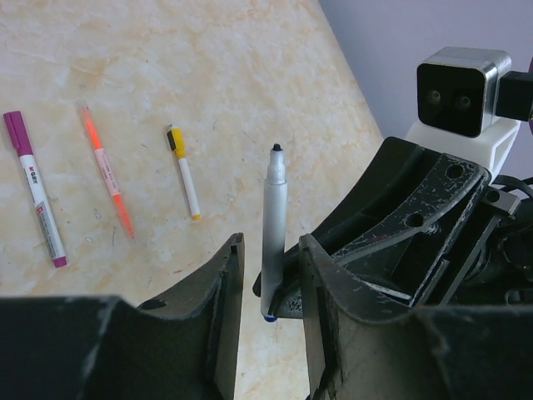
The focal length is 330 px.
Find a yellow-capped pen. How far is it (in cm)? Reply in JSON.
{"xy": [183, 171], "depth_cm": 37.2}
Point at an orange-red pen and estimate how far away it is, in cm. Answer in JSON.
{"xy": [106, 167], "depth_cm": 31.6}
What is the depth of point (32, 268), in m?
0.264
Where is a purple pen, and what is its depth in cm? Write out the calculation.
Location: (35, 187)
Opposite edges: (11, 112), (60, 267)
Size in pixels = sqrt((60 - 11)**2 + (267 - 112)**2) = 163 px
Actual size ~ 13.8 cm
Distance from the camera = focal length * actual size / size in pixels = 330 * 13.8 / 163 = 27.9 cm
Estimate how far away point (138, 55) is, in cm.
38.0
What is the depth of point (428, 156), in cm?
18.2
